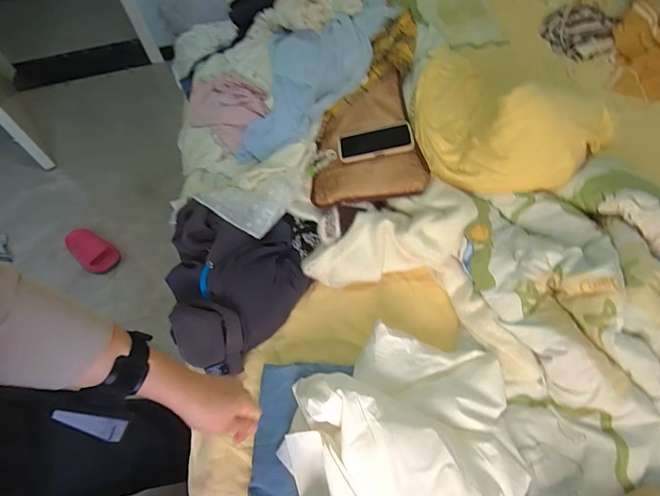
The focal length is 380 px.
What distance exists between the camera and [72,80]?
215.6 centimetres

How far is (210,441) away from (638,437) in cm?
68.7

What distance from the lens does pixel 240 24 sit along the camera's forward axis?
4.002ft

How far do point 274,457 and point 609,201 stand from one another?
2.474ft

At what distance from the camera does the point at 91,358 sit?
0.344 meters

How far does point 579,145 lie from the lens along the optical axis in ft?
2.550

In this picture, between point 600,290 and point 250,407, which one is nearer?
point 250,407

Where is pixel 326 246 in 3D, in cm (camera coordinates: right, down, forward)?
(-0.8, -0.3, 80.1)

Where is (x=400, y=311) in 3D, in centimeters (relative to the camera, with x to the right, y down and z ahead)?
(14.6, 13.1, 78.5)

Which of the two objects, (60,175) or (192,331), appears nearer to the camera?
(192,331)

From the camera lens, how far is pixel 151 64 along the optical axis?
207.1 centimetres

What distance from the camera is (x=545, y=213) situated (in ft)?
2.476

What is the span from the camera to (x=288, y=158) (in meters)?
0.944

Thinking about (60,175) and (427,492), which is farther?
(60,175)

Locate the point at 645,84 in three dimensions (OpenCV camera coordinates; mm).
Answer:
(924, -479, 1108)

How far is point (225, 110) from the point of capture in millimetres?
1022

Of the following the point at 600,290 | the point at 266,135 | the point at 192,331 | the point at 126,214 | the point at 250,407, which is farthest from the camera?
the point at 126,214

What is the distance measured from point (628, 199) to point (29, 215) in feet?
6.679

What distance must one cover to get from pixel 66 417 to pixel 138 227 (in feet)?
4.476

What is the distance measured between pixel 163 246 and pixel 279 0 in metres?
0.998

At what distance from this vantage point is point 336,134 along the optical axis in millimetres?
921

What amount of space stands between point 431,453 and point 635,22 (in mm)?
1433

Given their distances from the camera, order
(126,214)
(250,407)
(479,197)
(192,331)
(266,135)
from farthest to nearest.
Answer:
1. (126,214)
2. (266,135)
3. (479,197)
4. (192,331)
5. (250,407)
